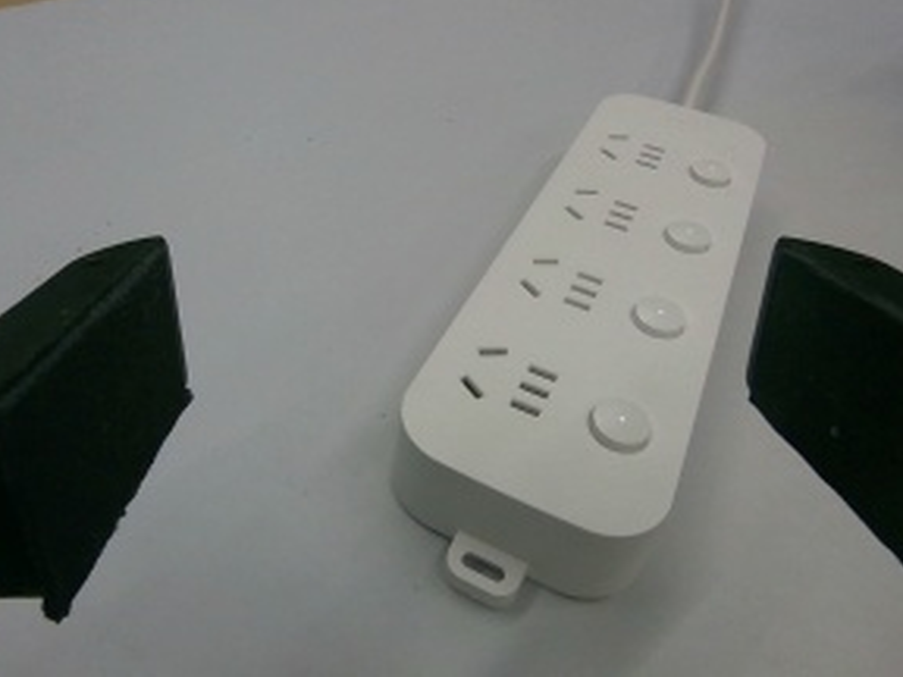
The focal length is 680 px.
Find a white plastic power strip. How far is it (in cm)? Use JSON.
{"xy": [550, 402], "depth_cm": 17.2}
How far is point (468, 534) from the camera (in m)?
0.169
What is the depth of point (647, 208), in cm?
23.5
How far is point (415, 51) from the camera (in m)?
0.384
